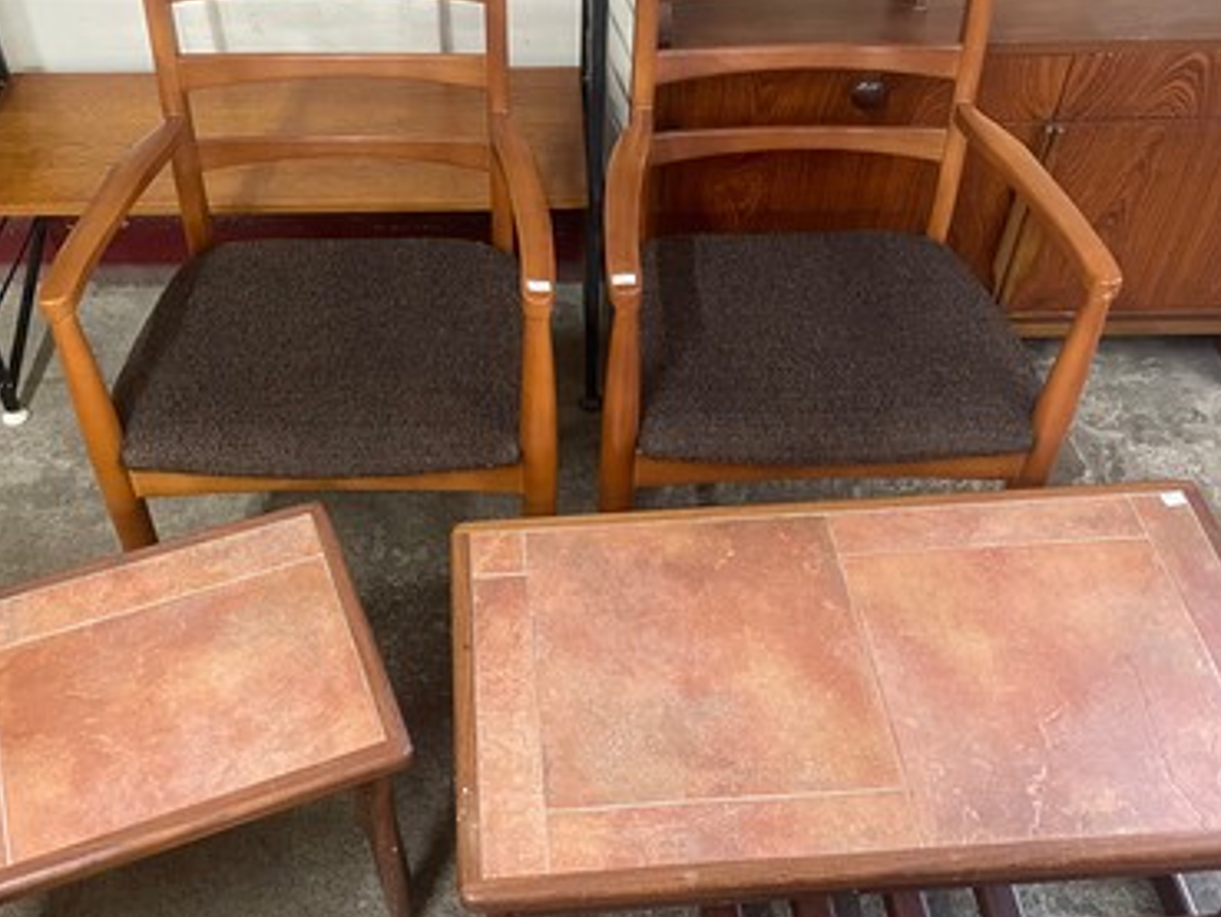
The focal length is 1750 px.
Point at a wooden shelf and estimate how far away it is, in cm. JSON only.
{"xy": [120, 107], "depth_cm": 265.1}
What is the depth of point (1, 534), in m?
2.49
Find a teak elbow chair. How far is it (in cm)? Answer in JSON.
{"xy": [325, 306], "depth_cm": 216.7}
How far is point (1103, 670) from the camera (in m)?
1.79
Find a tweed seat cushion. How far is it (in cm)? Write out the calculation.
Position in the image: (329, 362)
Endpoints: (117, 382), (521, 339)
Size in pixels = sqrt((521 - 117)**2 + (382 - 339)**2) = 406 px
True size ~ 48.5 cm
Distance = focal length * true size / size in pixels = 1750 * 48.5 / 406 = 209.1 cm
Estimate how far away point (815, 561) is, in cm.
188.3
